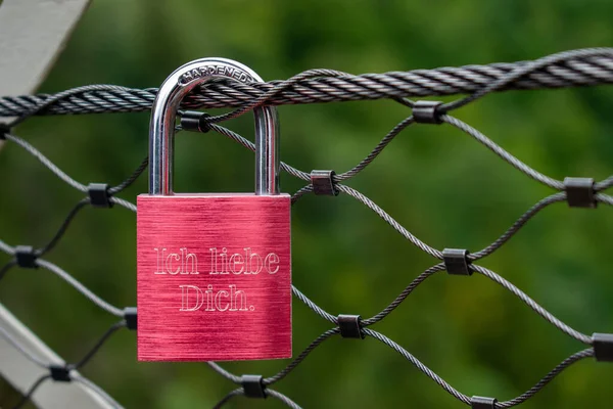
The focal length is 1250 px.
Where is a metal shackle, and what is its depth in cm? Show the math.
Position in the image: (170, 116)
Endpoints: (151, 108), (278, 143)
Size in pixels = sqrt((278 - 151)^2 + (143 - 108)^2) = 132 px
Physical size ≈ 3.5 cm
Depth = focal length * physical size / size in pixels = 1250 * 3.5 / 132 = 33.1 cm
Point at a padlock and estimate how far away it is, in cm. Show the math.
Position in the image: (213, 244)
Endpoints: (204, 58), (217, 359)
Size in pixels = sqrt((217 - 204)^2 + (359 - 58)^2) = 301 px
Physical size ≈ 7.6 cm
Depth = focal length * physical size / size in pixels = 1250 * 7.6 / 301 = 31.6 cm
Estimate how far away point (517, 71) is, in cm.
29.1
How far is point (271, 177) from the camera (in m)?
0.331
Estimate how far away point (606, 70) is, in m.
0.281
